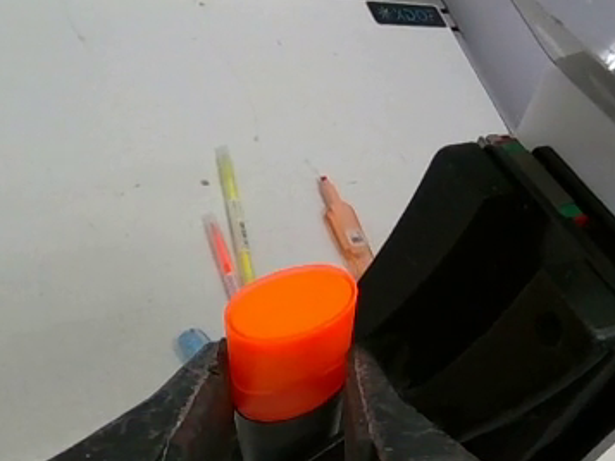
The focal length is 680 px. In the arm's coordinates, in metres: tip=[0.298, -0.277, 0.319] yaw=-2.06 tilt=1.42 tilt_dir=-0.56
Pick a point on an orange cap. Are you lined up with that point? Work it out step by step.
Orange cap: at (290, 320)
Spot straight below the gripper: (290, 364)
Gap right in the picture ≈ -0.009 m
Gap up in the picture ≈ 0.001 m
Picture right, in the arm's axes = (cos(yaw), sin(yaw)) = (cos(-2.06), sin(-2.06)) = (-0.470, -0.883)
Picture up, in the arm's axes = (-sin(yaw), cos(yaw)) = (0.883, -0.470)
Move = gap right · picture right + gap up · picture up = -0.009 · (-0.470, -0.883) + 0.001 · (0.883, -0.470) = (0.005, 0.007) m
Target = tip + move = (0.298, -0.277) + (0.005, 0.007) = (0.303, -0.270) m
Distance to move = √(0.005² + 0.007²) = 0.009 m
Lined up (within 0.02 m)? 0.009 < 0.02, so yes
